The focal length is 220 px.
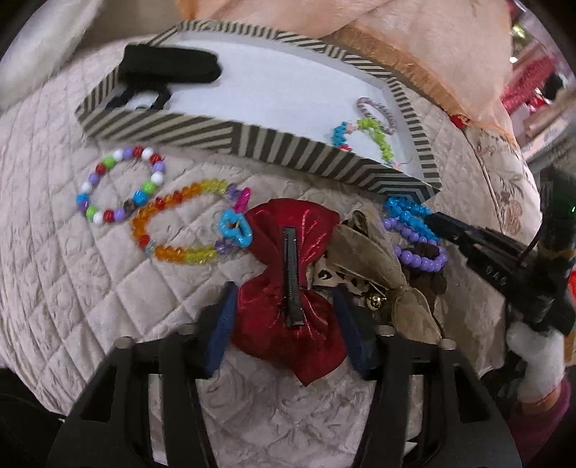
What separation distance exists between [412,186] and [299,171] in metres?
0.096

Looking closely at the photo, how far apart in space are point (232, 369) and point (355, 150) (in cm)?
20.5

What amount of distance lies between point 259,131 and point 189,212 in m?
0.068

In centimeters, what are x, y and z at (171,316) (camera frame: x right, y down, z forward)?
(-6.4, 4.6, 10.9)

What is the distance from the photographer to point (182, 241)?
0.126 metres

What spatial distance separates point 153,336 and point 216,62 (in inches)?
9.67

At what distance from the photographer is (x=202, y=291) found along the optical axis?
11.9cm

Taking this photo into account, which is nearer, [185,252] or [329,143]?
[185,252]

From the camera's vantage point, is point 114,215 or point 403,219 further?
point 403,219

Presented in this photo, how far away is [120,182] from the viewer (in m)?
0.127

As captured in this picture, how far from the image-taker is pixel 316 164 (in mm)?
156

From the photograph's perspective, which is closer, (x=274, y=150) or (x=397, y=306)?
(x=397, y=306)

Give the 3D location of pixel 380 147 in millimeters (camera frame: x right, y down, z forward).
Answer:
(101, -94, 207)

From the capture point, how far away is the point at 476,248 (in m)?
0.120

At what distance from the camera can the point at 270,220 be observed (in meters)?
0.125

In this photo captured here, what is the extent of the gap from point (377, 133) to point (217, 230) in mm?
191

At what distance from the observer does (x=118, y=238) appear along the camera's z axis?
114 millimetres

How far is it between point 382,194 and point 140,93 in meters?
0.260

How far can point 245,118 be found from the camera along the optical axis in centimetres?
17.3

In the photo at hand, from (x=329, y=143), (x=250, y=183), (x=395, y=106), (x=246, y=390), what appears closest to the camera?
(x=246, y=390)

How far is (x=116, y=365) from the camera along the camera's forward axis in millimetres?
51

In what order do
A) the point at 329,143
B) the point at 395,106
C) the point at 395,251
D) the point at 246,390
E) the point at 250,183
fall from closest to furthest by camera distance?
1. the point at 246,390
2. the point at 395,251
3. the point at 250,183
4. the point at 329,143
5. the point at 395,106

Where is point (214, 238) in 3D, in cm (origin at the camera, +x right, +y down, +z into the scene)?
(-4.4, 0.1, 13.3)
